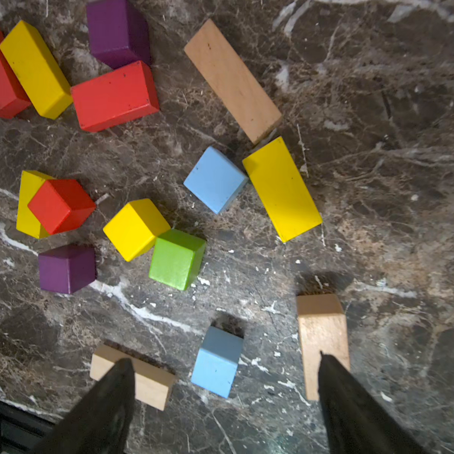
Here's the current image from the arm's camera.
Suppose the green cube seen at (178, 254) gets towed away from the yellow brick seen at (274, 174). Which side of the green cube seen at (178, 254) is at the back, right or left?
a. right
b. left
a
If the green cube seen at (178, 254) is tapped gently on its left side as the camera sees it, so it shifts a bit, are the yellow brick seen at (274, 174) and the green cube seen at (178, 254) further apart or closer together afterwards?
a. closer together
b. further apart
a
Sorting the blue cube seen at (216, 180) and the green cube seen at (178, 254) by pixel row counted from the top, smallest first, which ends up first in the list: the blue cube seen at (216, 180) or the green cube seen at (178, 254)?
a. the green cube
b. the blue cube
b
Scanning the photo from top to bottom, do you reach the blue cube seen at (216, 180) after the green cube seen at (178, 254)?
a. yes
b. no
b
